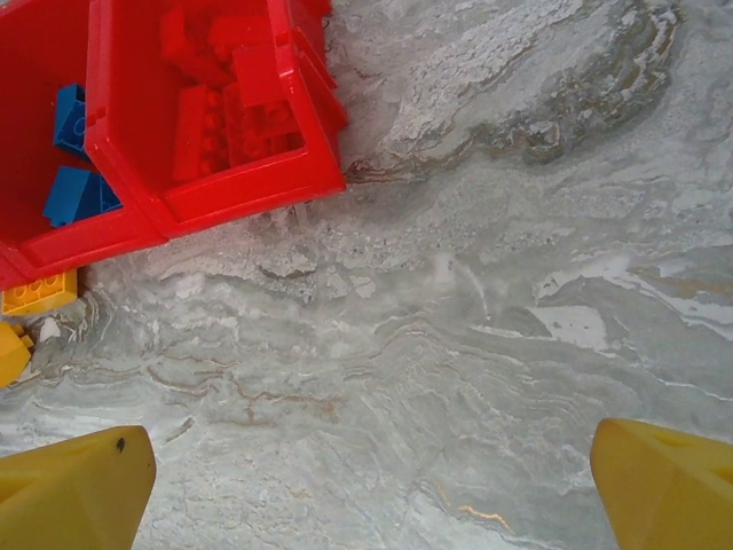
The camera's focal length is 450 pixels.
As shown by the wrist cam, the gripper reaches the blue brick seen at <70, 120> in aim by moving up.
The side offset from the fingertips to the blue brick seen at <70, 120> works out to 20.6 centimeters to the left.
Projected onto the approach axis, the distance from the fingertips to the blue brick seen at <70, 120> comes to 25.5 centimeters.
